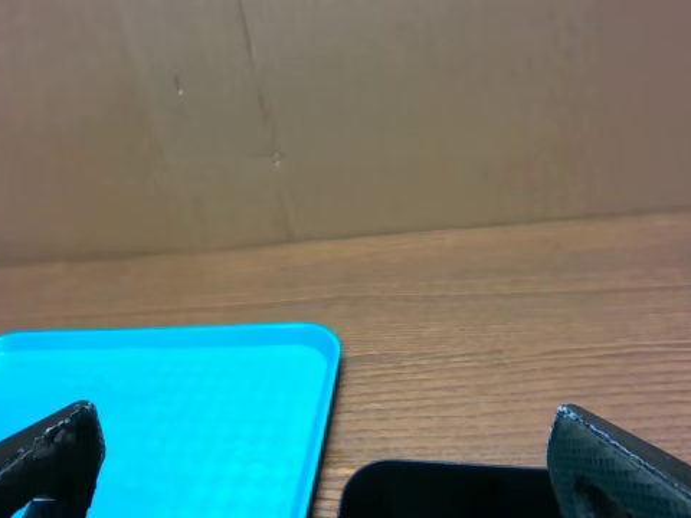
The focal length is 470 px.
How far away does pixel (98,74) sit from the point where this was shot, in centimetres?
57.6 cm
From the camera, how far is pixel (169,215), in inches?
26.2 in
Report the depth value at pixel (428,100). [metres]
0.551 m
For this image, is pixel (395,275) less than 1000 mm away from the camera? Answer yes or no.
Yes
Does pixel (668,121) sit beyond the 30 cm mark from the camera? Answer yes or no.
Yes
